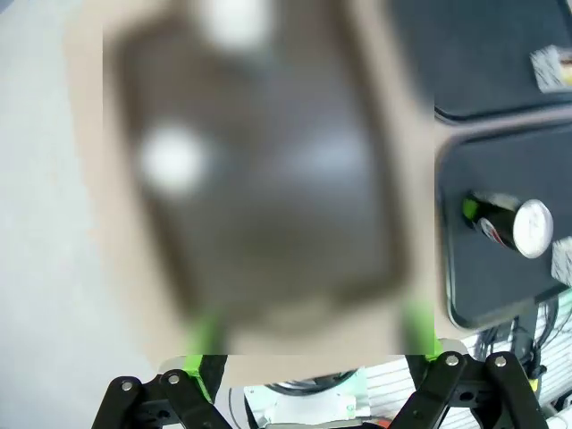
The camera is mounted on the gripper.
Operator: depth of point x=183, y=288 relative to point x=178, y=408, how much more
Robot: 30.9 cm
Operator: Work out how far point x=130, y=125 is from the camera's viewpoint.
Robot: 34.4 cm
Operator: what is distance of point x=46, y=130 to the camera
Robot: 35.6 cm
